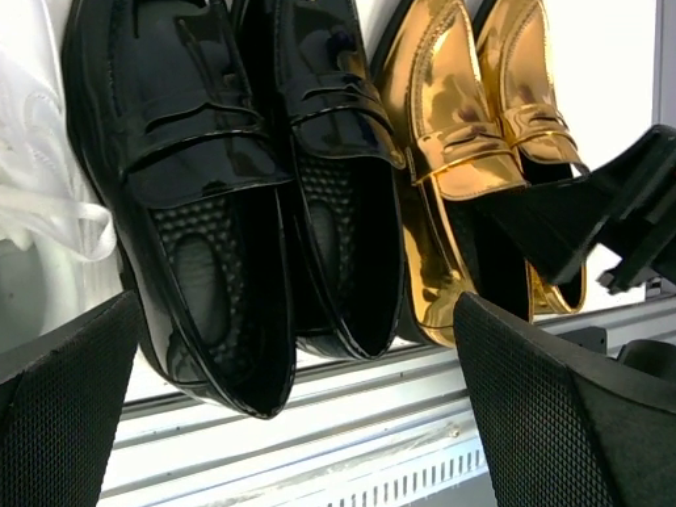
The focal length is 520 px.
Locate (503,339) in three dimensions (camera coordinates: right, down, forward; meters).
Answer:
(0.037, 0.019, 0.119)

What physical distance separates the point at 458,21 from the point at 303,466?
1.159 feet

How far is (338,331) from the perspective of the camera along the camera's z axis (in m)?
0.282

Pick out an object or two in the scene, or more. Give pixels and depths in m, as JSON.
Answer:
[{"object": "glossy black pointed loafers", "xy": [202, 193], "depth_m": 0.245}]

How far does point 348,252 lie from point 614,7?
1.524 feet

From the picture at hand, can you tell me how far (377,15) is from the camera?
402 millimetres

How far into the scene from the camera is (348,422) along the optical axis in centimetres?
41.4

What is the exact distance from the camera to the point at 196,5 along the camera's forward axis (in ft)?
0.896

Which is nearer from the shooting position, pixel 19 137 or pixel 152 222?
pixel 19 137

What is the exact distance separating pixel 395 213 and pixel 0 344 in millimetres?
231

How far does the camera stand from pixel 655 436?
0.227ft

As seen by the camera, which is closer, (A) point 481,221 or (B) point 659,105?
(A) point 481,221

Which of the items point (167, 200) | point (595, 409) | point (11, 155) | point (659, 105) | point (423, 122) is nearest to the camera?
point (595, 409)

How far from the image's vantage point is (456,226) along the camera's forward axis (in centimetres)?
37.8

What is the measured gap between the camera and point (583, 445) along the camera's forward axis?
0.086 m

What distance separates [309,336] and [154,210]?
0.112 metres

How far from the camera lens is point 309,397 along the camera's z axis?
39.2cm

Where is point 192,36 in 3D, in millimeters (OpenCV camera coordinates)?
(-78, -116, 269)
